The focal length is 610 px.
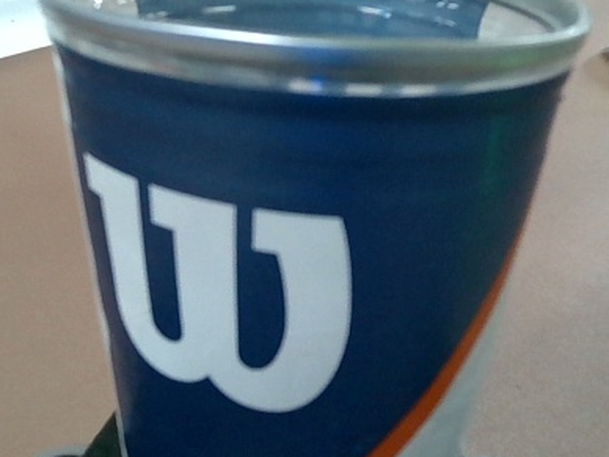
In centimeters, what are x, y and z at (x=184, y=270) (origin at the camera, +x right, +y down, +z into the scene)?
(-1.6, 0.6, 8.3)

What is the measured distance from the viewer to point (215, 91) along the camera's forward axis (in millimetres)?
70

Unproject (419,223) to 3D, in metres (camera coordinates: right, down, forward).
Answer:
(0.015, -0.001, 0.077)

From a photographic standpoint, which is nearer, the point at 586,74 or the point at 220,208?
the point at 220,208

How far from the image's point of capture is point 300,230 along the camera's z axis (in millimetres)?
77

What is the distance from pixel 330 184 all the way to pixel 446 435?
0.051 meters

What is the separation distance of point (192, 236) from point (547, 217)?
35.2cm

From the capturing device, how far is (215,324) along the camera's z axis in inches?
3.37

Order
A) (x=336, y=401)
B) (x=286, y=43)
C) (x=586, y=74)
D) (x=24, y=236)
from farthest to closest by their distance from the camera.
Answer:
(x=586, y=74)
(x=24, y=236)
(x=336, y=401)
(x=286, y=43)

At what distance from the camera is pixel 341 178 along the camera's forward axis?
0.073m

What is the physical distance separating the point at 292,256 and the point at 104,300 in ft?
0.124

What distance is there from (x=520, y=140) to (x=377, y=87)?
2.3 cm

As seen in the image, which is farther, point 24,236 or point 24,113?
point 24,113

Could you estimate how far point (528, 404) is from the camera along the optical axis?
0.280 m

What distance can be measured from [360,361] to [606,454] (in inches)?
9.13

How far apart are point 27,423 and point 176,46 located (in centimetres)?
23.2

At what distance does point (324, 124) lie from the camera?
0.070m

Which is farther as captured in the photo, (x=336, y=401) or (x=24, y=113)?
(x=24, y=113)

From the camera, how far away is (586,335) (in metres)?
0.315

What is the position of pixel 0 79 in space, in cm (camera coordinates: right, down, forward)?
(-23.0, -11.3, 45.9)

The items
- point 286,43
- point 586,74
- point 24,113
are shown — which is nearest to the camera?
point 286,43

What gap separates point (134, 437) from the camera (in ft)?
0.357

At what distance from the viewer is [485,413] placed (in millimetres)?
275
